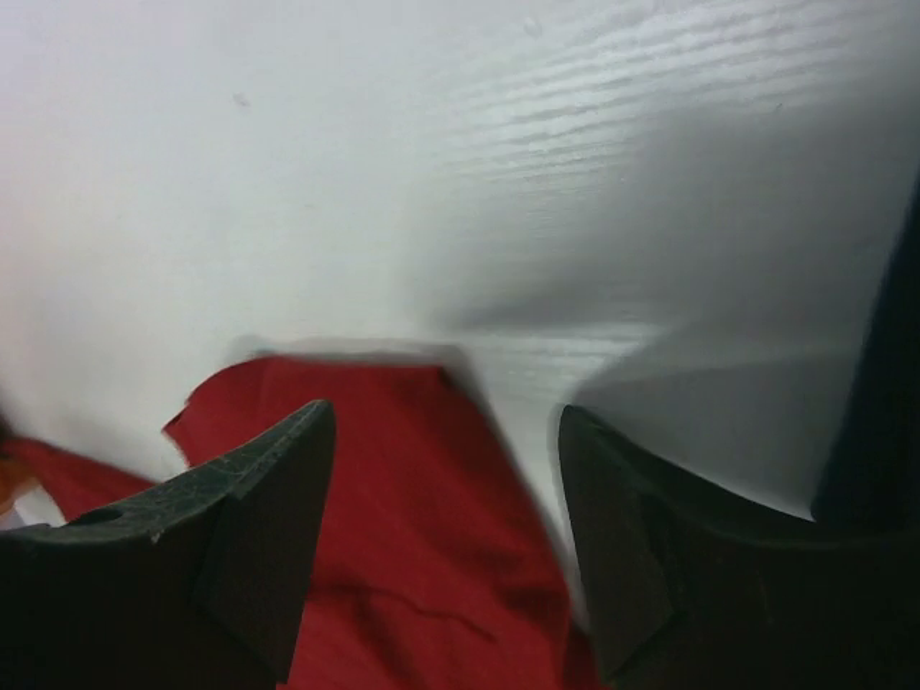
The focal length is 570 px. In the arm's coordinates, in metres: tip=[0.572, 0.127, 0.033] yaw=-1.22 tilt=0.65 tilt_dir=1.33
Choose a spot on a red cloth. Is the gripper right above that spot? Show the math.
Red cloth: at (439, 592)
Going straight down, the gripper lands at: (475, 386)
Offset right in the image ≈ -0.007 m
Offset up in the image ≈ -0.084 m
Image right, in the arm's axes = (cos(yaw), sin(yaw)) = (cos(-1.22), sin(-1.22)) = (0.344, -0.939)
Image up, in the arm's axes = (-sin(yaw), cos(yaw)) = (0.939, 0.344)
Move = offset right × image right + offset up × image up = -0.007 × (0.344, -0.939) + (-0.084) × (0.939, 0.344) = (-0.081, -0.022) m
Goal = tip + move = (0.572, 0.127) + (-0.081, -0.022) = (0.491, 0.105) m
Length of the move = √((-0.081)² + (-0.022)²) = 0.084 m
Lined up (within 0.02 m)? 0.084 ≥ 0.02, so no
